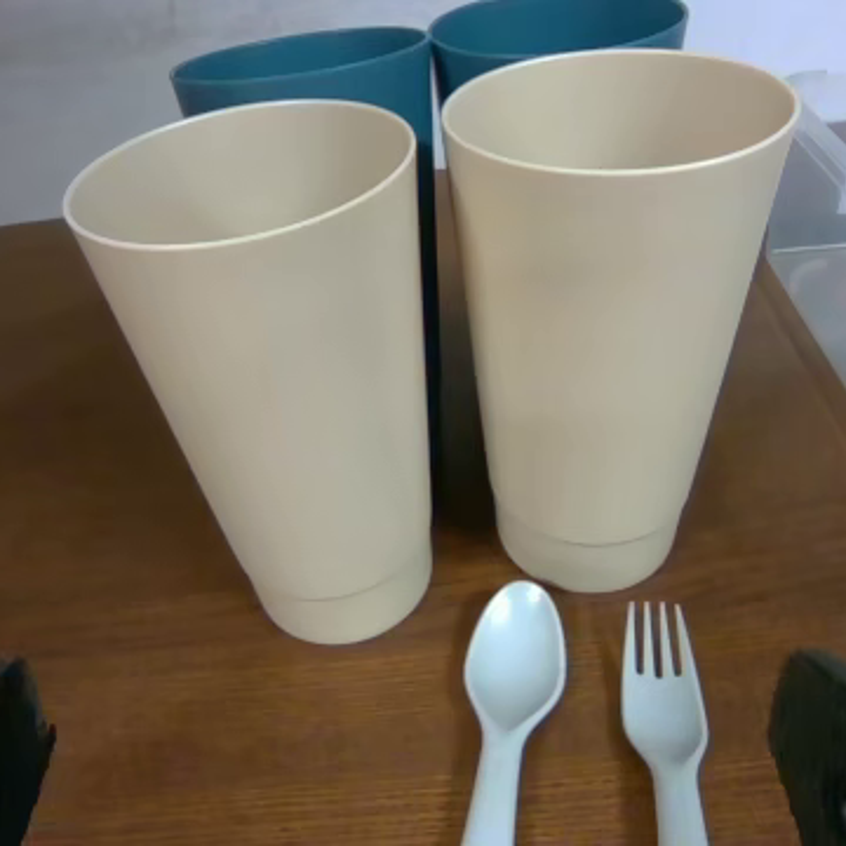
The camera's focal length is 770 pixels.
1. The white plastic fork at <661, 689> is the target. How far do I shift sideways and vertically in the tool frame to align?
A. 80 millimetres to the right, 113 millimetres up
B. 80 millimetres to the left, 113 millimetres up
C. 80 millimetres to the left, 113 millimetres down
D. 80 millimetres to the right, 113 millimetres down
D.
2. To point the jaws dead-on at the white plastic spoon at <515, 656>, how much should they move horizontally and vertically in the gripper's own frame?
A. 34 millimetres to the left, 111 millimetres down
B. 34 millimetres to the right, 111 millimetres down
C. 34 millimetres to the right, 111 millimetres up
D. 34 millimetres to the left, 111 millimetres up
B.
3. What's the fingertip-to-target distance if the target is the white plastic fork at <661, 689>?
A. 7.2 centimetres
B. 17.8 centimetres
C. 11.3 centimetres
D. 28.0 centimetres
B.
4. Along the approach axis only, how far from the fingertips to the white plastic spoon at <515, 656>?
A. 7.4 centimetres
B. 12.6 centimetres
B.
